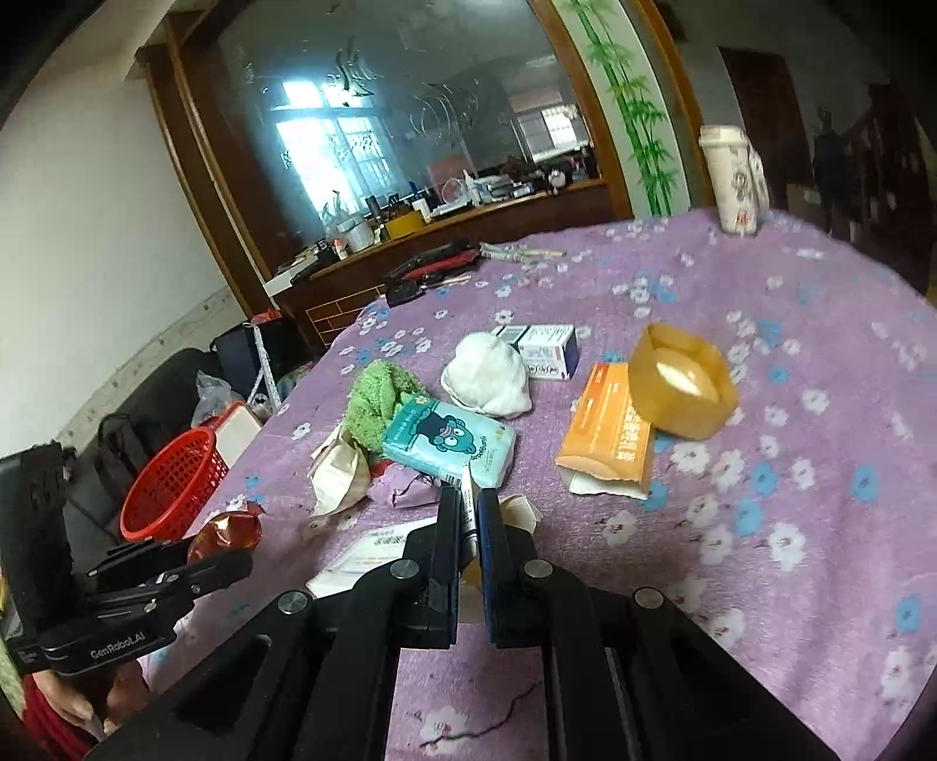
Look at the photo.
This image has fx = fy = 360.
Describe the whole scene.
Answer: Black gripper jaws reach over a purple cloth with white and blue flowers, where a teal packet, a green fuzzy cloth, an orange package and a roll of tape lie among other small items. A second gripper on the left holds a shiny reddish wrapper near a red plastic basket. Behind them are a large wood-framed mirror reflecting bright windows and a panel with a green bamboo design.
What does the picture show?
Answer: A black gripper reaches over a purple floral cloth scattered with small household items.
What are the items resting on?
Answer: A purple floral cloth
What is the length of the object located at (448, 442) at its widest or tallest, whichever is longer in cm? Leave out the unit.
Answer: 4.0
